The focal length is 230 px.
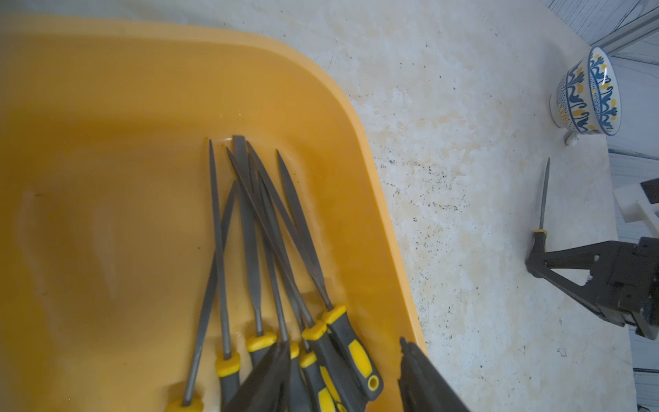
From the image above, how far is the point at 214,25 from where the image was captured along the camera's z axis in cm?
14.9

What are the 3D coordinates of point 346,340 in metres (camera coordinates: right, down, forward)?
(0.007, 0.075, 0.146)

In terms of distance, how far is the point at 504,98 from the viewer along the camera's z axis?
314mm

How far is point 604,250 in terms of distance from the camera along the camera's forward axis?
0.758 ft

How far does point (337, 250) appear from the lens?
156 millimetres

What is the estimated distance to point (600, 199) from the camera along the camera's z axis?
0.456 meters

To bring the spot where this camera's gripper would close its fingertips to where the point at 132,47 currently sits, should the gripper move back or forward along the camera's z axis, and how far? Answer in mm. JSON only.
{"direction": "back", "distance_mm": 18}

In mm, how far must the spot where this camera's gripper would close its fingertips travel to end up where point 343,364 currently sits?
64

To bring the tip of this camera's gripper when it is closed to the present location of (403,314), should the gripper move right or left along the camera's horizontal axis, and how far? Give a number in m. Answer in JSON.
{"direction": "right", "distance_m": 0.036}

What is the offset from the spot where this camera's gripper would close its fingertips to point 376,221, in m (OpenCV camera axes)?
(0.022, -0.047, 0.023)

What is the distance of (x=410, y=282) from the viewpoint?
0.207m

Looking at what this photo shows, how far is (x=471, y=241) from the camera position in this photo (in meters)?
0.252

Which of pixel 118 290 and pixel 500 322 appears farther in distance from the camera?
pixel 500 322

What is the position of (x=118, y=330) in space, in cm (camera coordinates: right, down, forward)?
(-10.5, 5.3, 11.2)

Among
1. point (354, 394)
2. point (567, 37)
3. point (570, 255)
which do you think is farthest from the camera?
point (567, 37)

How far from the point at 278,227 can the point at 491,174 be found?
0.882 feet

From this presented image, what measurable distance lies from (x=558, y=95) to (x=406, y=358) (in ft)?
1.606

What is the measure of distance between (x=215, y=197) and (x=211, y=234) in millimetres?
21

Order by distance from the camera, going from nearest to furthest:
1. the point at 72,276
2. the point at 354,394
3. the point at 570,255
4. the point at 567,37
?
the point at 72,276, the point at 354,394, the point at 570,255, the point at 567,37

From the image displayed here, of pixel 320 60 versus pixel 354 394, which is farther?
pixel 320 60

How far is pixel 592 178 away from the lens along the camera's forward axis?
1.455ft

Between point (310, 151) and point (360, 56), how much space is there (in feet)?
0.386

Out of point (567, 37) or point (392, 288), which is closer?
point (392, 288)

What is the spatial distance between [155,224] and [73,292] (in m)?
0.041

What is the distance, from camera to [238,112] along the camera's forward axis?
0.420 ft

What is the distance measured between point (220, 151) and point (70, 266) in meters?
0.085

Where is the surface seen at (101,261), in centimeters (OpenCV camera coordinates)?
(-11.3, 2.2, 11.1)
